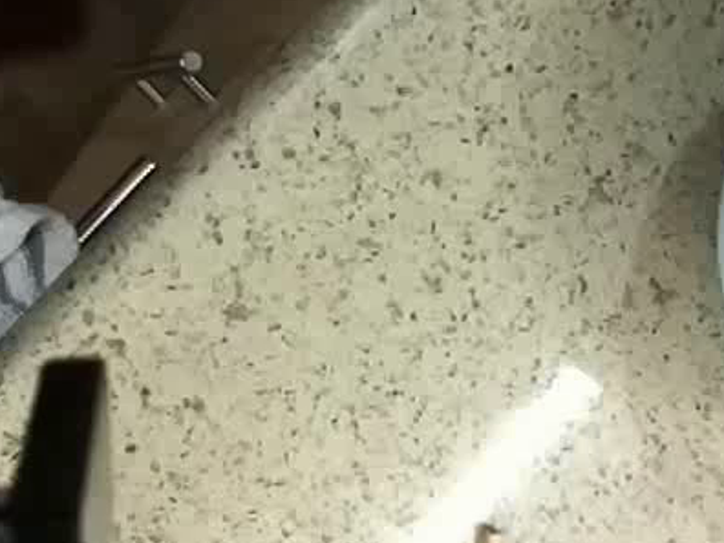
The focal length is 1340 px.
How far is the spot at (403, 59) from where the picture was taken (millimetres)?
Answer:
The estimated depth of the spot at (403, 59) from the camera is 454 millimetres.
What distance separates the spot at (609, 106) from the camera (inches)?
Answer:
From where the picture was taken, the spot at (609, 106) is about 18.9 inches away.
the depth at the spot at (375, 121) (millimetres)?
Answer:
The depth of the spot at (375, 121) is 453 millimetres.
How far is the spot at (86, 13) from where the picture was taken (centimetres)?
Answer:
The spot at (86, 13) sits 125.1 centimetres from the camera.
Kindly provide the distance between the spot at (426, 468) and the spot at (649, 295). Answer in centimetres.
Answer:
Between the spot at (426, 468) and the spot at (649, 295), the distance is 10.3 centimetres.
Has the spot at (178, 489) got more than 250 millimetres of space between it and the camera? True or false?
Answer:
true
